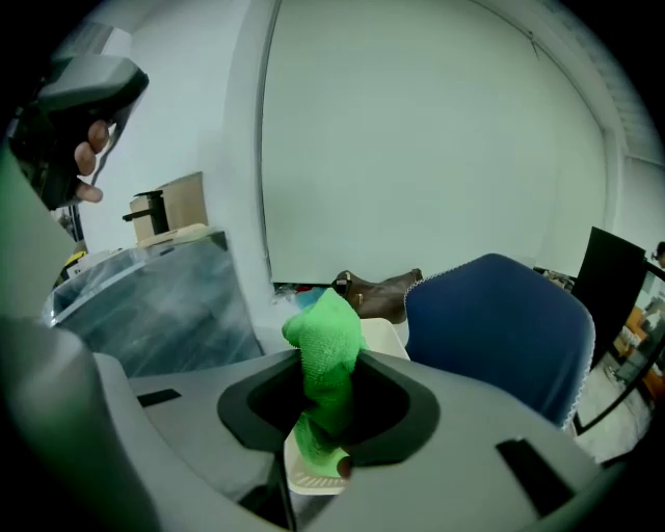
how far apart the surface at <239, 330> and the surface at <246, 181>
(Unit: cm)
55.3
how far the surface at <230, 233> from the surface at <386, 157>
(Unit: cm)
62.0
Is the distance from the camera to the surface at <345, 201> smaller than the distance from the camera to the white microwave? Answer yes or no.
not in the image
